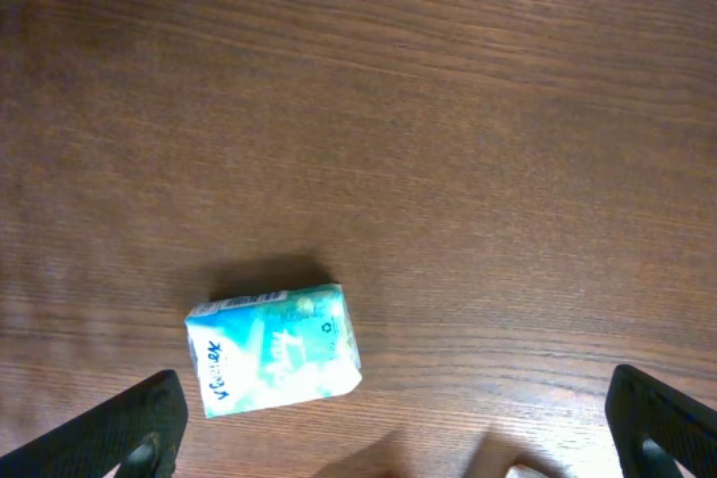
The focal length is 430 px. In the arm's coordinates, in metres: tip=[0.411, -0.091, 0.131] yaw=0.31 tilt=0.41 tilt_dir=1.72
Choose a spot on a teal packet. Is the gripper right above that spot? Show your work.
Teal packet: pixel (272, 344)
Spot straight below the gripper: (380, 290)
Gap right in the picture ≈ -0.051 m
Gap up in the picture ≈ -0.021 m
Picture right, in the arm's axes = (cos(yaw), sin(yaw)) = (cos(0.31), sin(0.31)) = (0.952, 0.305)
Picture up, in the arm's axes = (-sin(yaw), cos(yaw)) = (-0.305, 0.952)
Move = gap right * picture right + gap up * picture up = -0.051 * (0.952, 0.305) + (-0.021) * (-0.305, 0.952) = (-0.042, -0.036) m
Target = tip + move = (0.411, -0.091) + (-0.042, -0.036) = (0.369, -0.127) m
Distance to move = sqrt((-0.042)^2 + (-0.036)^2) = 0.055 m
Lined up (within 0.02 m)? 0.055 >= 0.02, so no
